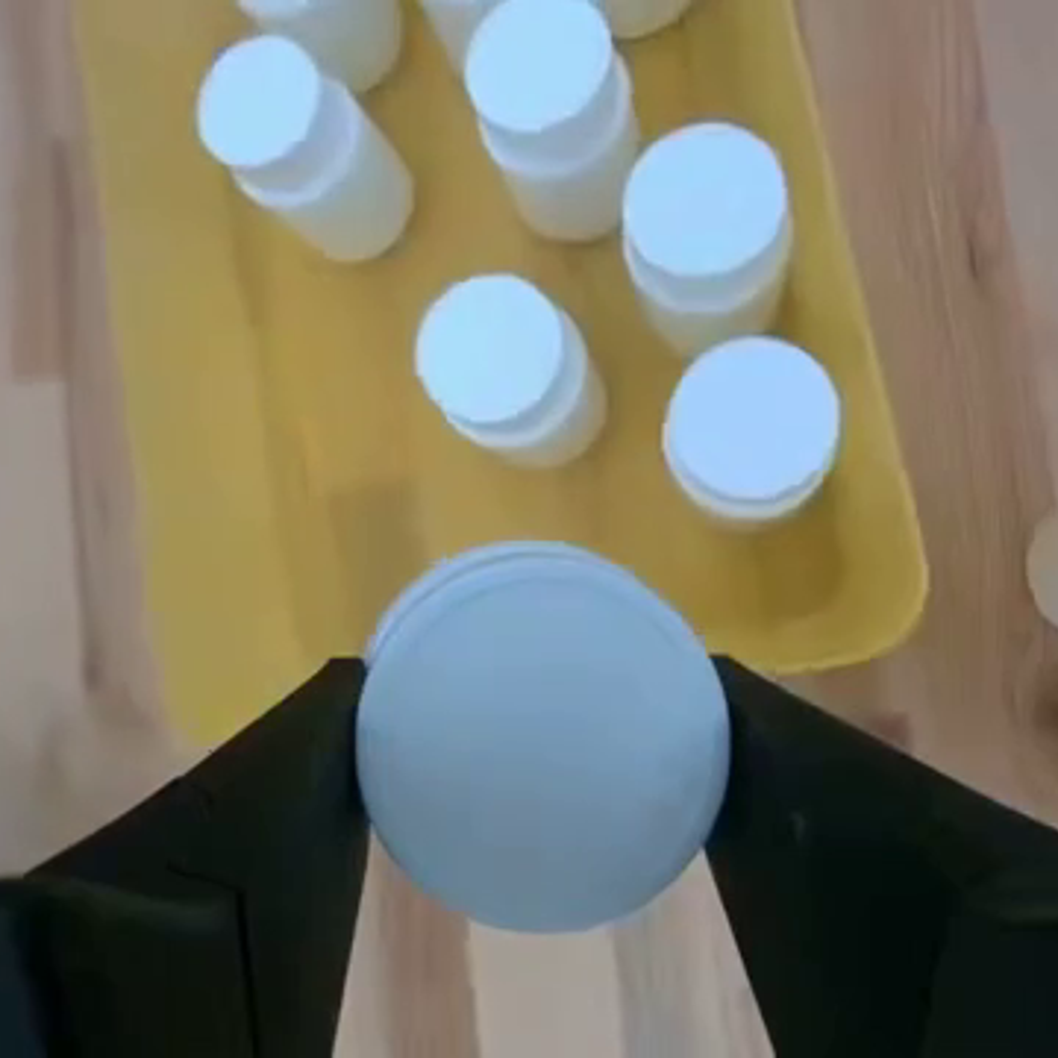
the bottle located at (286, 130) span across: 3.8 cm.
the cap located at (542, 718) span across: 3.4 cm.
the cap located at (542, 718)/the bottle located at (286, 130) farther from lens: The bottle.
